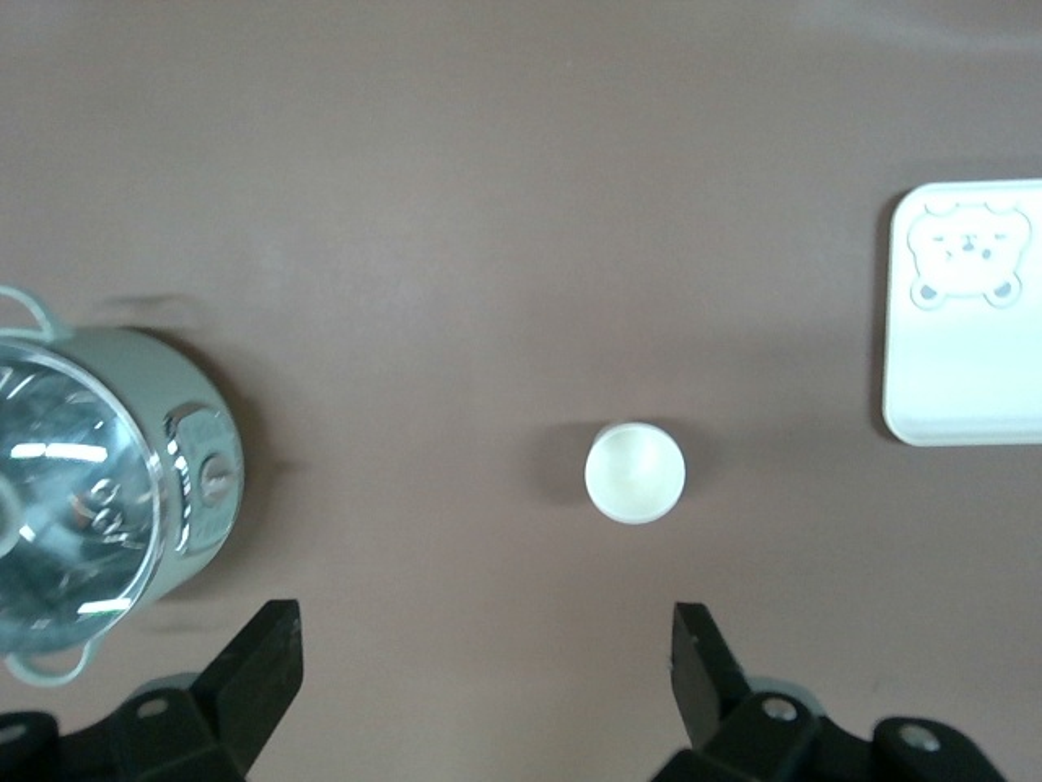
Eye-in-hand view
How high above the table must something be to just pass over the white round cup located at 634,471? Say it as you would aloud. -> Nine centimetres
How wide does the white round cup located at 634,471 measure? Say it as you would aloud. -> Eight centimetres
